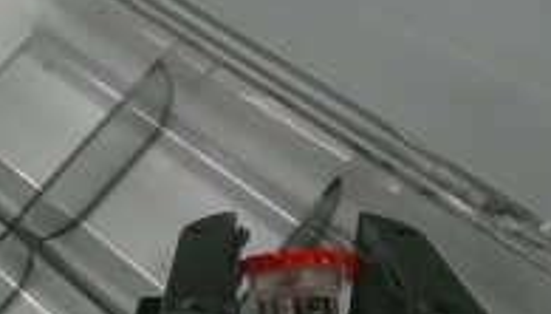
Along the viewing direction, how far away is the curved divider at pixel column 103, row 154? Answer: Approx. 17 cm
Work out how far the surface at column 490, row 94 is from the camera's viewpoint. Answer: Approx. 18 cm
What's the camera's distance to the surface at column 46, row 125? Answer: Approx. 19 cm
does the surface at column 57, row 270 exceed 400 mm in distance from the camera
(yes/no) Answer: No
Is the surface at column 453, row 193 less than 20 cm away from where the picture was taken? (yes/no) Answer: Yes
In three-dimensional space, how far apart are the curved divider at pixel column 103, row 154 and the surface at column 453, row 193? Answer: Approx. 9 cm
